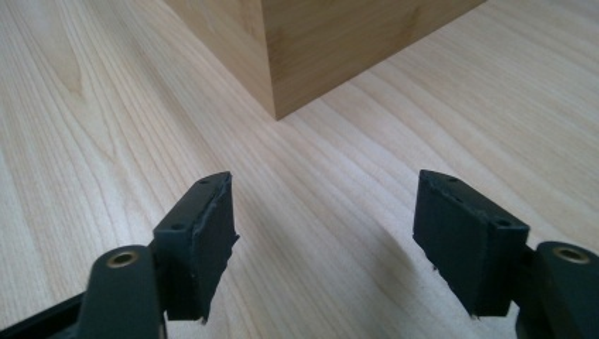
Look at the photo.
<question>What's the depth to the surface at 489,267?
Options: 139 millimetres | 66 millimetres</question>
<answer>66 millimetres</answer>
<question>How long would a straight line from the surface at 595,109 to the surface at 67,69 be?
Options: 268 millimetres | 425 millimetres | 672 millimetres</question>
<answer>268 millimetres</answer>
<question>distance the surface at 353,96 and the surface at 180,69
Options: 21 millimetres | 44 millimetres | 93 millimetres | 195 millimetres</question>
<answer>93 millimetres</answer>
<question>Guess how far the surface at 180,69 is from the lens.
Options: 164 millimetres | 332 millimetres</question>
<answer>164 millimetres</answer>
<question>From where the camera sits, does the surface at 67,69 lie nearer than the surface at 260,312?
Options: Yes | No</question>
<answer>No</answer>
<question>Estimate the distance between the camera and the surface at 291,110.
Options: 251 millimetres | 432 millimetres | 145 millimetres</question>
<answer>145 millimetres</answer>
